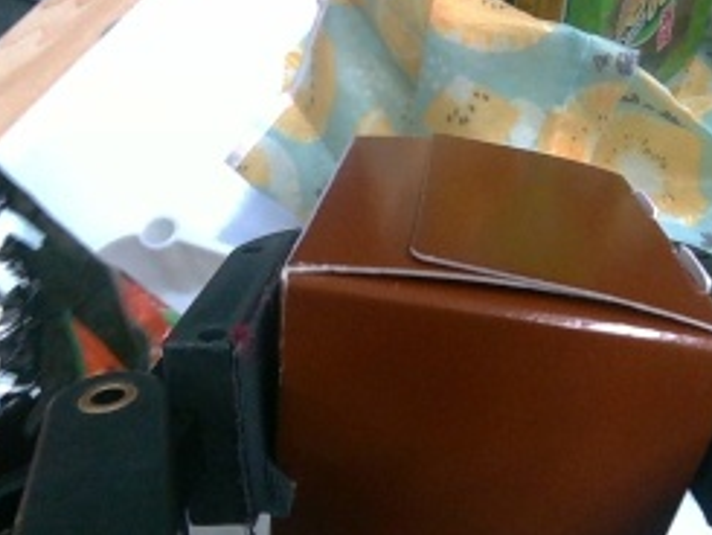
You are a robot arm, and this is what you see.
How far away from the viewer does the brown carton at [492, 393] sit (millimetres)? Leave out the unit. 73
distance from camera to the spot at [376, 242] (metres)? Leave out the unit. 0.078
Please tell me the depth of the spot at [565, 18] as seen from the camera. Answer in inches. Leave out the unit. 8.9
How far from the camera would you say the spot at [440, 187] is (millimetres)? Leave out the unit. 96
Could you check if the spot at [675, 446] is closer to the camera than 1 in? No
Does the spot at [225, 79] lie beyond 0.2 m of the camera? Yes
